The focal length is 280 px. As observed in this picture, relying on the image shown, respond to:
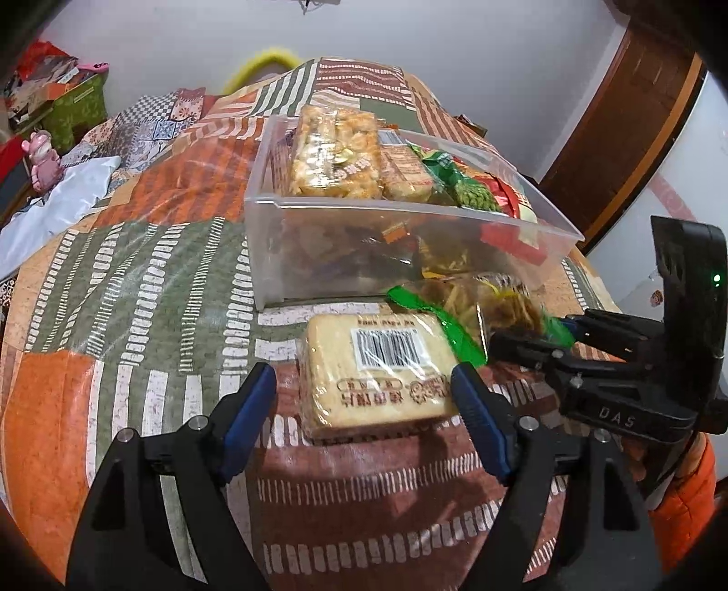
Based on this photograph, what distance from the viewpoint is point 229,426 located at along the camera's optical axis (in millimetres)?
70

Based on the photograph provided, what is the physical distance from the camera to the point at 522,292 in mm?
149

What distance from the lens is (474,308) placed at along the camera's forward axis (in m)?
0.147

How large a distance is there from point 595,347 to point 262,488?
0.224m

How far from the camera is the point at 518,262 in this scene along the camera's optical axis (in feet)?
0.632

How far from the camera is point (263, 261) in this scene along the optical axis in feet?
0.447

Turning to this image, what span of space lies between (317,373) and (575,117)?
8.246 ft

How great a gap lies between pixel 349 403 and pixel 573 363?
0.112 m

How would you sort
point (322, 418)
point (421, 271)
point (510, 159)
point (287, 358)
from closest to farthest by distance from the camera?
point (322, 418) < point (287, 358) < point (421, 271) < point (510, 159)

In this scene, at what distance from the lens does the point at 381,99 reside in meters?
0.426

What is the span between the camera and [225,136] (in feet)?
0.895

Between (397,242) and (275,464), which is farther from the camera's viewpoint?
(397,242)

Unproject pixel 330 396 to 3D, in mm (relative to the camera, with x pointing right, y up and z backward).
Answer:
(-14, -41, -105)

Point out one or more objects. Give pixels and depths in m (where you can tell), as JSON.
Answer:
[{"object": "orange sleeve", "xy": [683, 500]}, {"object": "clear plastic bin", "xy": [410, 210]}, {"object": "wooden door", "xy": [637, 113]}, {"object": "pink figurine", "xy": [43, 154]}, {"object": "white cloth", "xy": [59, 204]}, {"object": "wrapped pale cake", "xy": [378, 378], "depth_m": 0.114}]

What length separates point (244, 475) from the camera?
0.105 meters

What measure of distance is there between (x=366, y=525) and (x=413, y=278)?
149 mm

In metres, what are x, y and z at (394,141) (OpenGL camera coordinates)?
(0.021, 0.110, -0.179)

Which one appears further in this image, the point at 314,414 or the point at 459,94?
the point at 459,94
